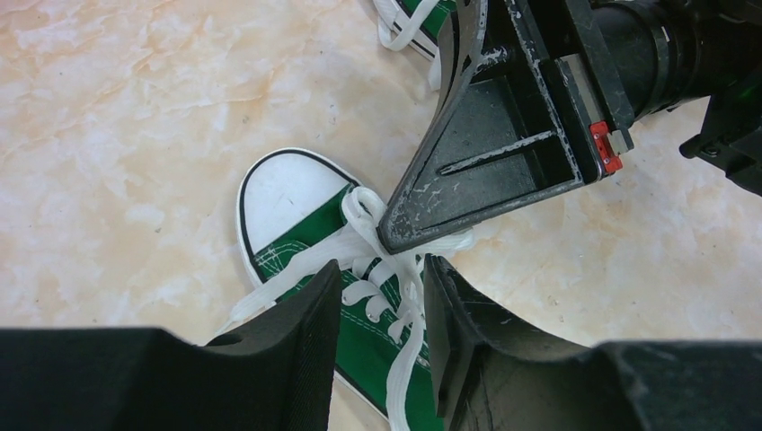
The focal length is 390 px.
By how much should the gripper move forward to bring its tips level with the shoe at [308, 211] (centimetres)? Use a full sentence.
The approach depth from the fingertips to the shoe at [308, 211] is about 6.5 cm.

How far across, left or right, is the shoe at [308, 211] from the jaws (centimetres)? Use a full sentence.
The sideways correction needed to align the end effector with the shoe at [308, 211] is 4.6 cm left.

